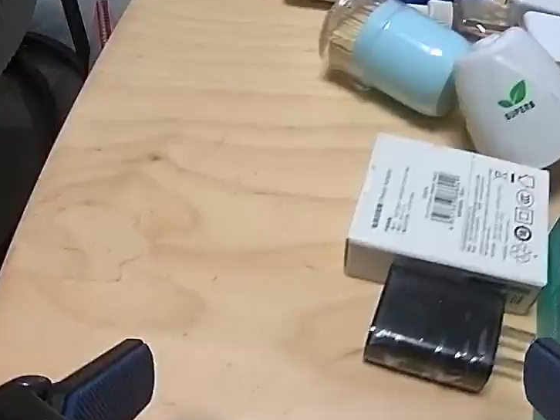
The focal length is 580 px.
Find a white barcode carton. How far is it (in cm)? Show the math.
Location: (473, 213)
Opposite edges: (358, 202), (547, 243)
Size in pixels = √((547 - 358)² + (243 - 202)²) = 193 px
Actual size ≈ 7.3 cm
Distance from the camera = focal length × actual size / size in pixels = 580 × 7.3 / 193 = 21.9 cm
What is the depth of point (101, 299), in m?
0.21
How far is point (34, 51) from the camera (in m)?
0.87
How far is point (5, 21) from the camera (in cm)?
49.7
